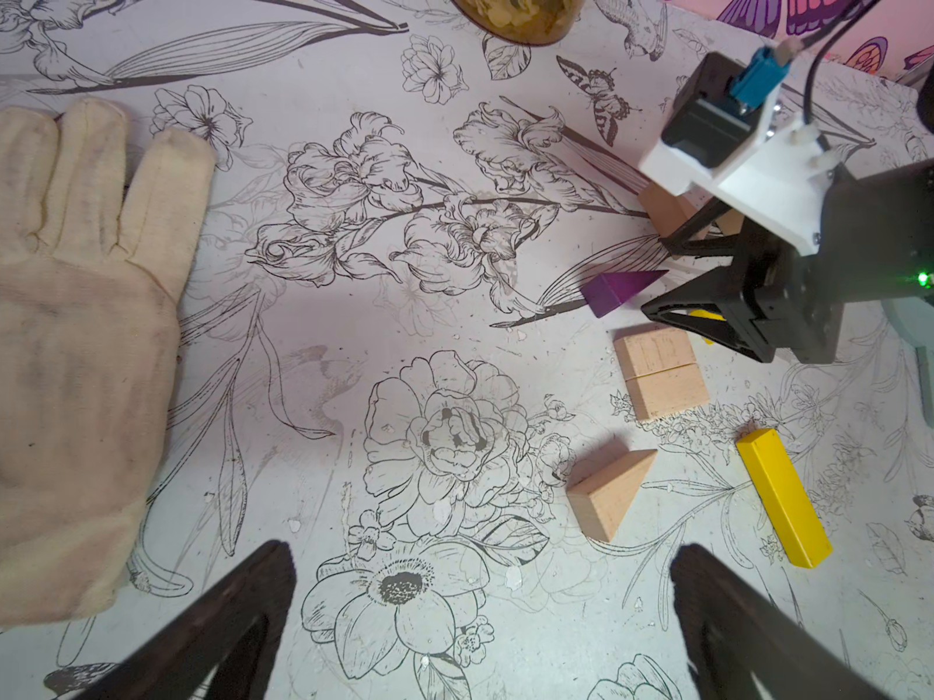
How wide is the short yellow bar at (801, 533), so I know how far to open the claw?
~3.4cm
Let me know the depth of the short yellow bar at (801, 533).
~28.9cm
